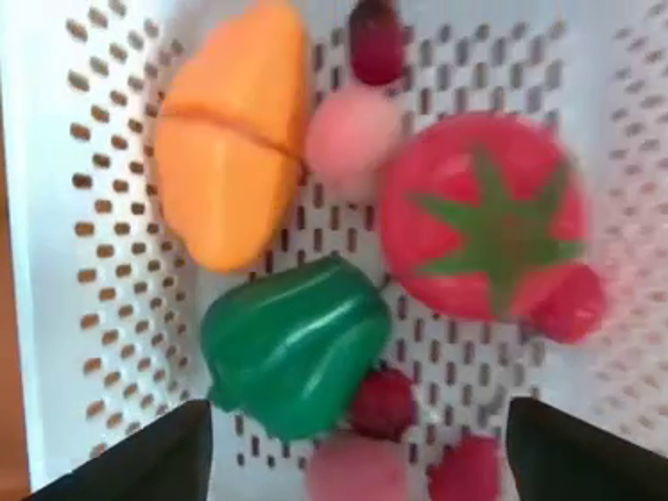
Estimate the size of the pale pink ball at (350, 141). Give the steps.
Actual size ~ 3.0 cm
Endpoints: (326, 187), (377, 91)
Apparent size = sqrt((377 - 326)**2 + (187 - 91)**2) = 109 px
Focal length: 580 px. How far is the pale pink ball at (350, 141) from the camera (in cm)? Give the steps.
Distance = focal length * actual size / apparent size = 580 * 3.0 / 109 = 16.0 cm
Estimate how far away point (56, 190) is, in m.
0.12
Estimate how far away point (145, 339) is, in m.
0.17
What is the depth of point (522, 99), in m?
0.18
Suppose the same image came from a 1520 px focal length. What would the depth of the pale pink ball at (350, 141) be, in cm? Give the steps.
Distance = focal length * actual size / apparent size = 1520 * 3.0 / 109 = 41.8 cm
